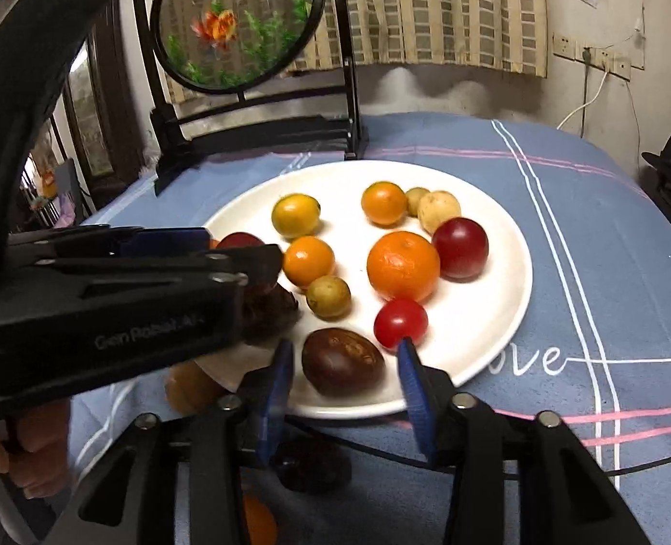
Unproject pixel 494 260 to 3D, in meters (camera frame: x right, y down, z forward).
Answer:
(0.113, -0.008, 0.189)

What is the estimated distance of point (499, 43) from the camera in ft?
1.764

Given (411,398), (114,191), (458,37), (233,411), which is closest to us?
(233,411)

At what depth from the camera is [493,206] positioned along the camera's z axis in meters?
0.211

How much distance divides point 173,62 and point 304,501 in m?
0.574

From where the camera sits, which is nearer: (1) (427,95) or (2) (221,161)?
(2) (221,161)

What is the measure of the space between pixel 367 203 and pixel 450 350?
0.461 ft

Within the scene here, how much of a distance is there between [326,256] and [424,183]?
0.441 feet

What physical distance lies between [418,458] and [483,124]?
0.495 m

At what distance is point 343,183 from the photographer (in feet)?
0.956

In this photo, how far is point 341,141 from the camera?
1.482 ft

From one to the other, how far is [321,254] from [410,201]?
10.2 cm

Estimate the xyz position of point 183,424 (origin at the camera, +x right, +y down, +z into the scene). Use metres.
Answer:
(-0.046, 0.045, 0.071)

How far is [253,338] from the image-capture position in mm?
176

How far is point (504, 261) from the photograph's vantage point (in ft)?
0.595

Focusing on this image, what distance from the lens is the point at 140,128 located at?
123.1 cm

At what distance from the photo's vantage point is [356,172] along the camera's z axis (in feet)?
0.952

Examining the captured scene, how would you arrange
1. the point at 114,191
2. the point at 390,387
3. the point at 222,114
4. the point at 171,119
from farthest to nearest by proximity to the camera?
the point at 114,191, the point at 222,114, the point at 171,119, the point at 390,387

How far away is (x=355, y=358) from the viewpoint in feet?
0.396

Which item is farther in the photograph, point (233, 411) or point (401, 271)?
point (401, 271)

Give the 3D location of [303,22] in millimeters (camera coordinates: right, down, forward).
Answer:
(-47, -331, 287)

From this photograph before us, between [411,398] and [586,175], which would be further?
[586,175]

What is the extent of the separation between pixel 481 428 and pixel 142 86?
174.5cm
